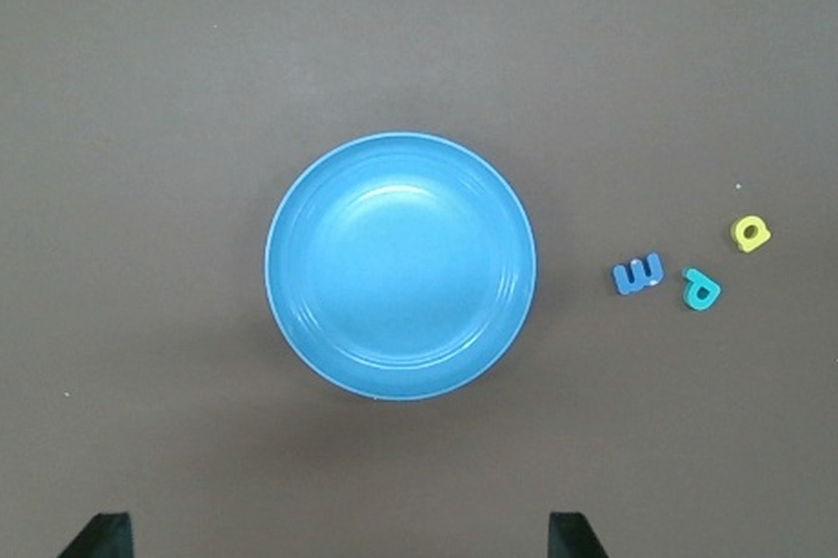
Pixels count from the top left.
What is the Euclidean distance from the gripper fingertips to the blue plate at (400, 253), in centimeters? 37.3cm.
